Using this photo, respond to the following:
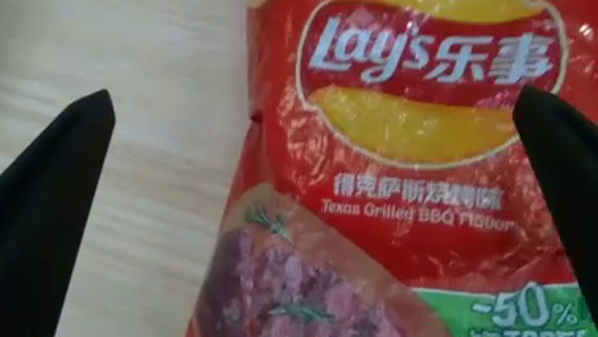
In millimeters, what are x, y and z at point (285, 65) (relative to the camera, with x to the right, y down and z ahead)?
(-5, -35, 176)

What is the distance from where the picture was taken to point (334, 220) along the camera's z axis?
0.532ft

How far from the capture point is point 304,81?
0.17 m

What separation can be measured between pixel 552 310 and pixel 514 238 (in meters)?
0.02

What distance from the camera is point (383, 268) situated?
15.7 cm

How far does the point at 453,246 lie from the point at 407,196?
1.9cm

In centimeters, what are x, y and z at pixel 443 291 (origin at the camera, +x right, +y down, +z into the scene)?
(4.1, 3.5, 15.4)

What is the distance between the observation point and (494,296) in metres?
0.15

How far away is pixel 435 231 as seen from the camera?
158 millimetres

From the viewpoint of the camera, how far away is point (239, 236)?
173 millimetres

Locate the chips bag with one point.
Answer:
(440, 113)

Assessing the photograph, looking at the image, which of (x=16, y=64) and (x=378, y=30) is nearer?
(x=378, y=30)

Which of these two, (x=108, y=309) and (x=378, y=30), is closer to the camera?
(x=378, y=30)

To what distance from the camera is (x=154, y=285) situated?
0.758 ft

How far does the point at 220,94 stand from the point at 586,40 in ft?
0.51

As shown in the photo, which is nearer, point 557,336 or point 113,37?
point 557,336

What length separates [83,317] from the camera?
0.751 feet

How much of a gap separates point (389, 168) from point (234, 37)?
0.13 metres
